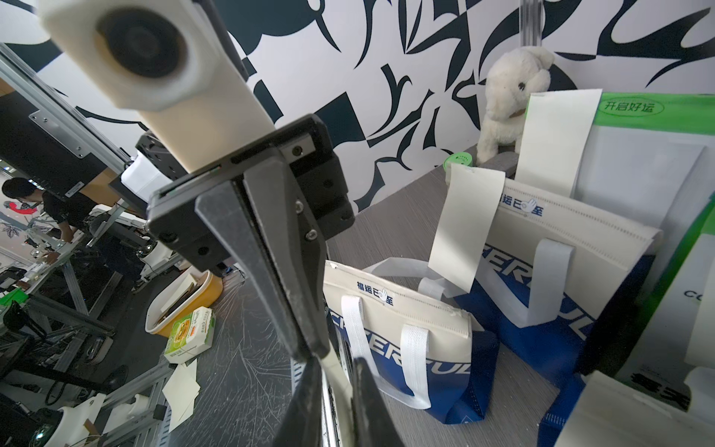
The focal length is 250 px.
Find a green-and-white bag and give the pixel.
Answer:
[650,162]

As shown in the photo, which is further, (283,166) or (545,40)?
(545,40)

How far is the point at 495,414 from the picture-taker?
34.8 cm

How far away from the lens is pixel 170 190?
13.1cm

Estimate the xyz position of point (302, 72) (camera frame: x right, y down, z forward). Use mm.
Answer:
(-100, -338, 594)

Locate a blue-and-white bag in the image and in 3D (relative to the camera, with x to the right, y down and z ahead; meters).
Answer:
(561,271), at (0.204, 0.040, 0.234)

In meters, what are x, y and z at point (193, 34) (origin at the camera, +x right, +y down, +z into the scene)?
(-0.047, -0.056, 0.079)

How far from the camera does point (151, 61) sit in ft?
0.259

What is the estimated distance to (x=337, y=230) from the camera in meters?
0.166

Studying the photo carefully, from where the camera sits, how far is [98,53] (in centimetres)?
7.1

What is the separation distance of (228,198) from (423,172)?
2.588 feet

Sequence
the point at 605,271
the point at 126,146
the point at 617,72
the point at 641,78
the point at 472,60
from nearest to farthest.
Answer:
1. the point at 605,271
2. the point at 641,78
3. the point at 617,72
4. the point at 126,146
5. the point at 472,60

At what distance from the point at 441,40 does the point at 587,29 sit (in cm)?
28.4

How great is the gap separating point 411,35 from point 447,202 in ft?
1.556

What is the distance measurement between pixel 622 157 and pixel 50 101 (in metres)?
0.961

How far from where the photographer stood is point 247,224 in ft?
0.347

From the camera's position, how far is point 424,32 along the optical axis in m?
0.597

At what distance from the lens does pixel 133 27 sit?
71 millimetres

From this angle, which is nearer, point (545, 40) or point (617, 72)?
point (617, 72)
